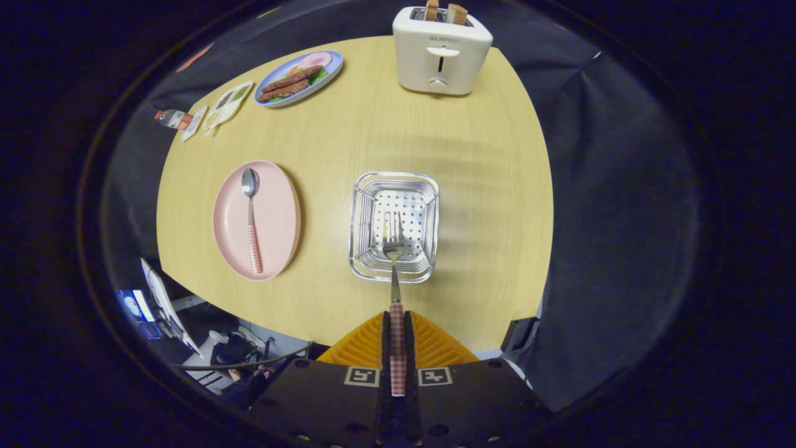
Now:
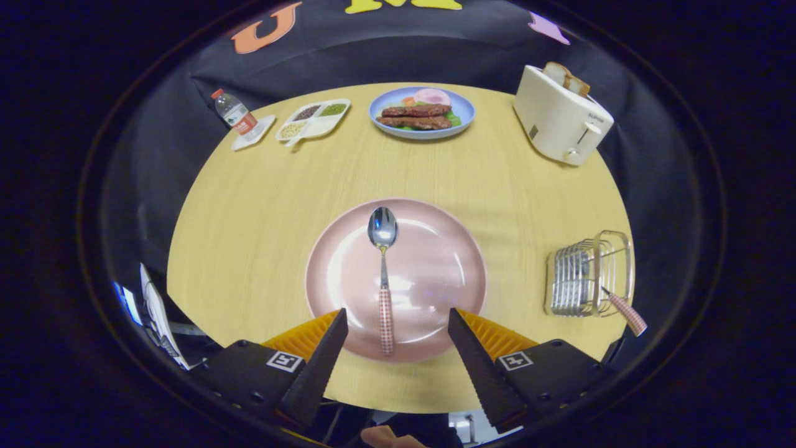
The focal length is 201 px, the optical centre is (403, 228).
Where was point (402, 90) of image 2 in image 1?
[291, 62]
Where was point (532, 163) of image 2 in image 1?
[392, 99]
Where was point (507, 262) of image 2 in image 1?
[329, 200]
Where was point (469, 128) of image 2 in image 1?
[333, 82]
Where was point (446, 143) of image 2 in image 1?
[307, 101]
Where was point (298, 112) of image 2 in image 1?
[219, 101]
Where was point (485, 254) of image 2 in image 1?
[311, 194]
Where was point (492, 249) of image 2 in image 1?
[317, 190]
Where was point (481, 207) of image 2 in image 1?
[315, 154]
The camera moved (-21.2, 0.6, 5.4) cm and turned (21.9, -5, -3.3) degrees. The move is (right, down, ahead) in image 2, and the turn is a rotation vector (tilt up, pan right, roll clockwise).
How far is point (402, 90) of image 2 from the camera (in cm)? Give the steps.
Same point in image 1: (291, 62)
Lens distortion: too large to triangulate
Depth by eye: about 34.2 cm
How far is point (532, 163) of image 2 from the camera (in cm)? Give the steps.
Same point in image 1: (392, 99)
Lens distortion: too large to triangulate
Depth by eye: about 28.7 cm
